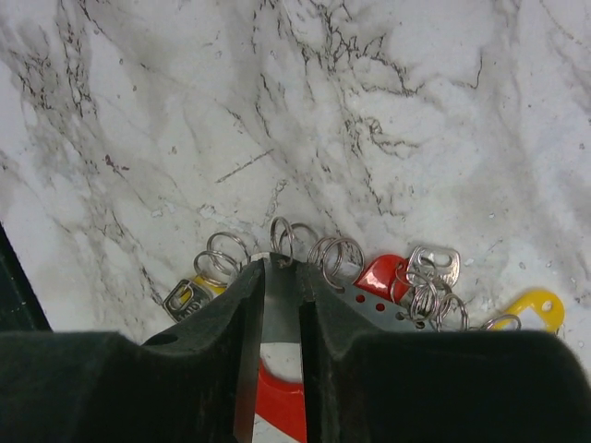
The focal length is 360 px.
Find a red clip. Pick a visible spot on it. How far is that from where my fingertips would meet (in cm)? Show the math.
Where the fingertips would meet: pixel (280, 267), depth ≈ 14.9 cm
Red clip: pixel (376, 281), depth ≈ 17.3 cm
Forward = object depth − fingertip depth = 17.3 − 14.9 = 2.4 cm
Right of the fingertips ≈ 4.4 cm
Down from the fingertips ≈ 0.9 cm
Distance = √(forward² + right² + down²) = √(2.4² + 4.4² + 0.9²) = 5.1 cm
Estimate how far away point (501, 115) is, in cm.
16.1
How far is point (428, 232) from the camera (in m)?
0.170
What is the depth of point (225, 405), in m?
0.060
